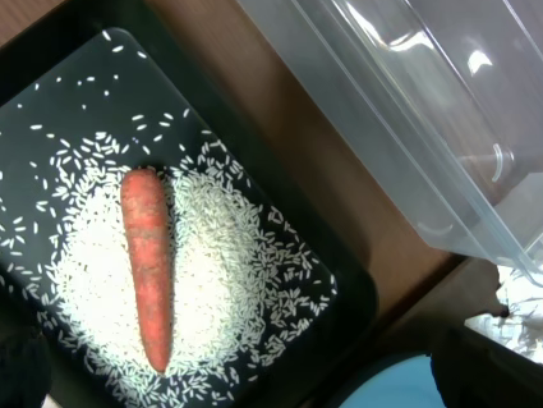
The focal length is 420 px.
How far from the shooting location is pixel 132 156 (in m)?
0.269

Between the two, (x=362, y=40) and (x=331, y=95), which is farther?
(x=331, y=95)

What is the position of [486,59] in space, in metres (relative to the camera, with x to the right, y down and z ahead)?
(0.159, -0.108, 0.320)

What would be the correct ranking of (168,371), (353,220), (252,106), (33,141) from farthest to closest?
(353,220), (252,106), (168,371), (33,141)

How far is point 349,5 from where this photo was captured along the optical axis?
31.7cm

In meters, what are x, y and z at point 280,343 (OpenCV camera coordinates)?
(0.006, 0.100, 0.300)

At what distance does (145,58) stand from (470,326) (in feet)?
1.055

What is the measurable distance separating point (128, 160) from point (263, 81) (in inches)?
4.40

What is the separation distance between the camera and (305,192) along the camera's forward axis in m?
0.310

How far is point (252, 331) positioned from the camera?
0.293m

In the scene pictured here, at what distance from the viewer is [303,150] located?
30.9 cm

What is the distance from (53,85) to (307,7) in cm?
16.5

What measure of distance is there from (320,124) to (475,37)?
0.423 ft

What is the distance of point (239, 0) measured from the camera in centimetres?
29.0

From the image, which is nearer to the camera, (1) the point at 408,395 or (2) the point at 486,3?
(2) the point at 486,3

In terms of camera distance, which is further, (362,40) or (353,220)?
(353,220)

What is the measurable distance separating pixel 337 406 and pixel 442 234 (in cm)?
14.1

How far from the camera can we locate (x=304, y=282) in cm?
30.5

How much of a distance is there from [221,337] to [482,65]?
0.917 feet

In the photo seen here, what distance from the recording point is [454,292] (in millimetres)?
344

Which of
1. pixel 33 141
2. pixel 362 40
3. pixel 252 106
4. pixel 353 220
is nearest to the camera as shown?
pixel 362 40

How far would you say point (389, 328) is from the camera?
32.7cm

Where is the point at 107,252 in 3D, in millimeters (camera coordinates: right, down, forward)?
(-107, 32, 264)
